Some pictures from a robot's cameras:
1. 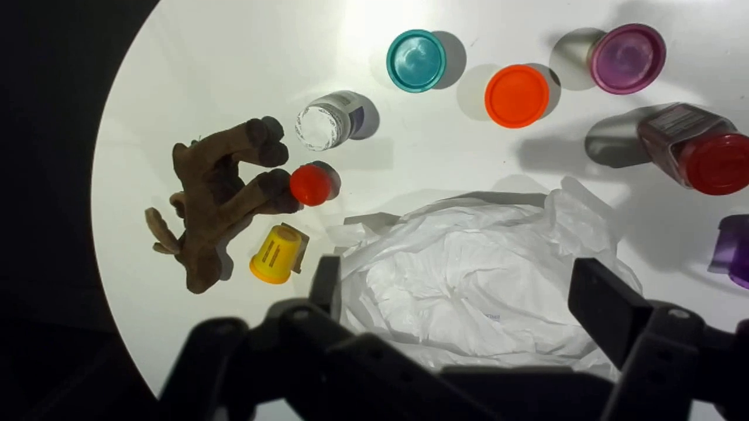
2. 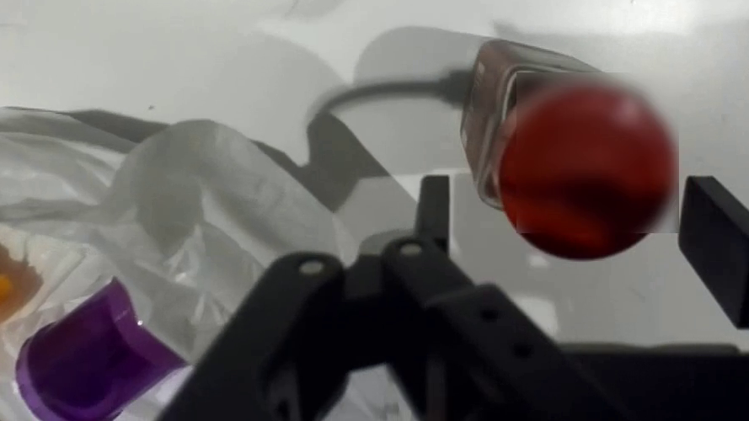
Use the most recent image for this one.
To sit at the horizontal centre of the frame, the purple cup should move right.
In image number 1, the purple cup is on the right.
